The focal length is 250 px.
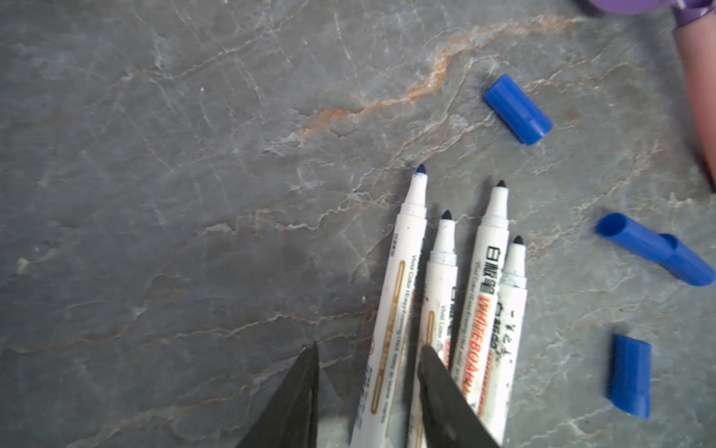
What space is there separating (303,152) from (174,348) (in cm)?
9.4

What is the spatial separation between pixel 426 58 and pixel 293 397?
0.475ft

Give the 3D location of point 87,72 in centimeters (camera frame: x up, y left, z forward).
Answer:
(5.6, 11.2, 10.2)

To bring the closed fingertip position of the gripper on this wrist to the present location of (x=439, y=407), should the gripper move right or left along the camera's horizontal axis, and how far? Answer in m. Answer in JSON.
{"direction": "right", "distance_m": 0.022}

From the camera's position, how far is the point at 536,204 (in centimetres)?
13.5

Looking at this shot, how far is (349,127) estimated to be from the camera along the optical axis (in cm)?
11.9

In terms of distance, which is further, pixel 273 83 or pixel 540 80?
pixel 540 80

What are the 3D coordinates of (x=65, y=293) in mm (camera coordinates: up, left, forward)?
(-27, 116, 98)

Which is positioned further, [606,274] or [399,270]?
[606,274]

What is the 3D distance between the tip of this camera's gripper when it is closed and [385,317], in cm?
2.1

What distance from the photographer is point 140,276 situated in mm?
102

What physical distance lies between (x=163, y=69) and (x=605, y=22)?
236 millimetres

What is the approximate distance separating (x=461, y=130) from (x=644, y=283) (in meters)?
0.14

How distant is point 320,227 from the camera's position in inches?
4.55

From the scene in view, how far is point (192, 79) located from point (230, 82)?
0.050 ft

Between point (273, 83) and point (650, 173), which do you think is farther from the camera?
point (650, 173)

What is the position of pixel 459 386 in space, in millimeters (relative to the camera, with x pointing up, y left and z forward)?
(-70, -44, 113)

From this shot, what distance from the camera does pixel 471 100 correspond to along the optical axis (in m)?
0.13

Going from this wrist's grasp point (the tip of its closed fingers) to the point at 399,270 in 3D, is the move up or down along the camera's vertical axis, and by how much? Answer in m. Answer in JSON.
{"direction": "up", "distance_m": 0.031}

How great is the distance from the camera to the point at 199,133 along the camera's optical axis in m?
0.11

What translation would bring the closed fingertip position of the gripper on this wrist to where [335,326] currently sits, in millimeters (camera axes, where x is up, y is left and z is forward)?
(6, 12, 21)

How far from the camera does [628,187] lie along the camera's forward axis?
146 mm

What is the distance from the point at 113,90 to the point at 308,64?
0.08 meters

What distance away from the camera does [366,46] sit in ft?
0.40

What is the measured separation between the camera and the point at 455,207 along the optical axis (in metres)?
0.13
